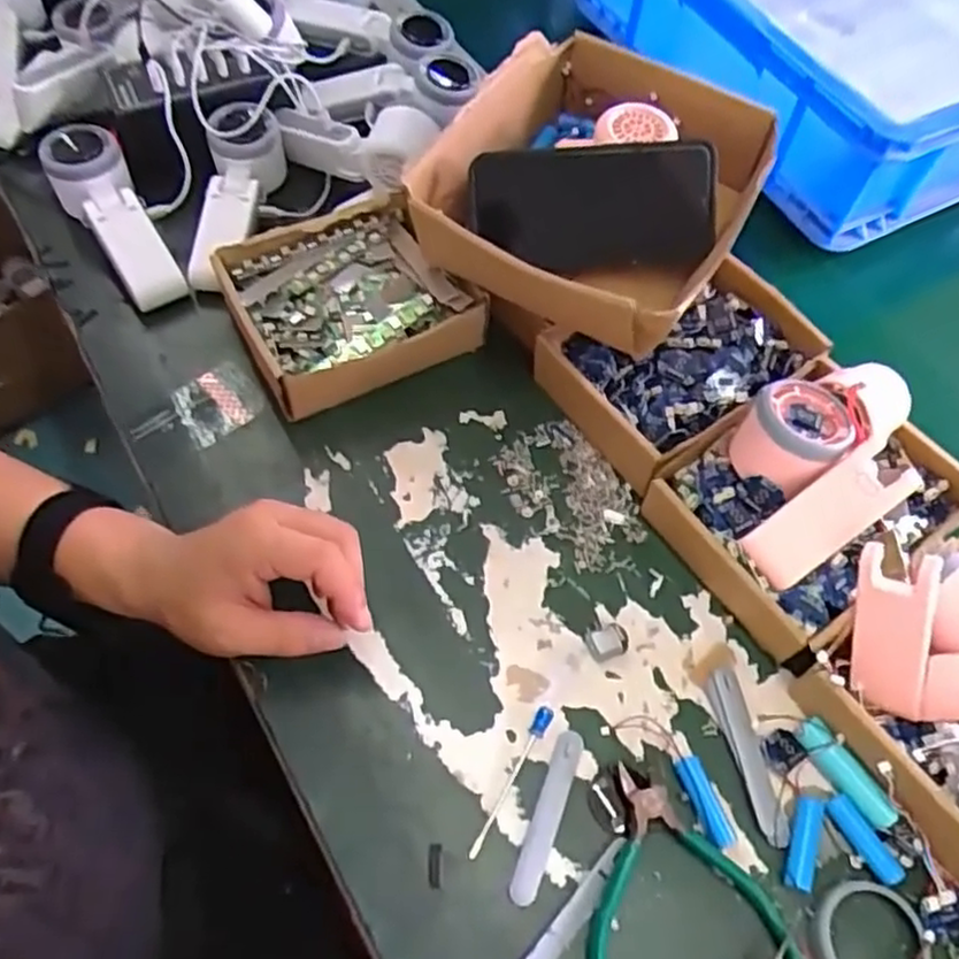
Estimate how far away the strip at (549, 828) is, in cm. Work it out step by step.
Edges: (574, 731), (516, 906)
Real size: about 10.4 cm
Size in pixels = sqrt((574 - 516)^2 + (906 - 731)^2) = 184 px
Focal length: about 780 px
Distance from the camera = focal length * real size / size in pixels = 780 * 10.4 / 184 = 44.1 cm
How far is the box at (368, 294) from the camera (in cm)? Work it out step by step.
Edges: (264, 383), (485, 294)
Real size: about 17.9 cm
Size in pixels = sqrt((485 - 264)^2 + (383 - 294)^2) = 238 px
Distance from the camera = focal length * real size / size in pixels = 780 * 17.9 / 238 = 58.7 cm
